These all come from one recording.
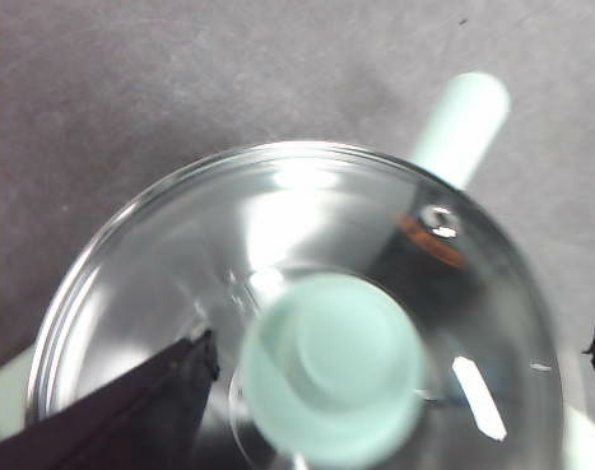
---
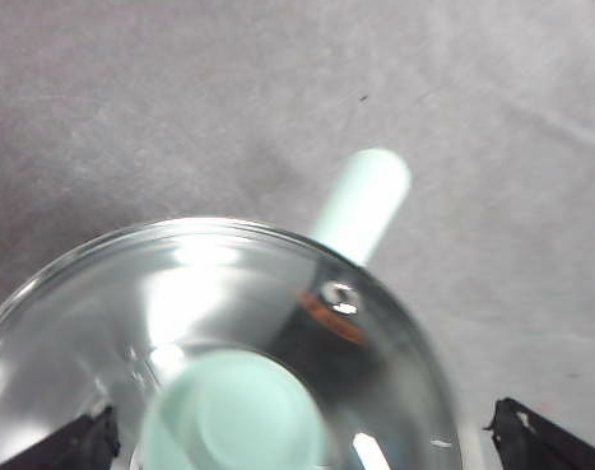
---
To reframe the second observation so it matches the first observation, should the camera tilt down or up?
down
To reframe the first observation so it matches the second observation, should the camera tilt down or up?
up
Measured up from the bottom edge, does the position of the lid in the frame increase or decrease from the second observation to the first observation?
increase
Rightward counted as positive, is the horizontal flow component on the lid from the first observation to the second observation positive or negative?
negative
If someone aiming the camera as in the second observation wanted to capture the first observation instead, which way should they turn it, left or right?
left
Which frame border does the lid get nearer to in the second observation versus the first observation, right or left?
left
